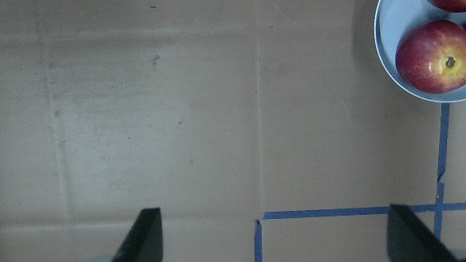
Prompt: Tell me how far the end effector's fingertips are from the plate at (x=404, y=9).
Response: Something like 35.3 cm.

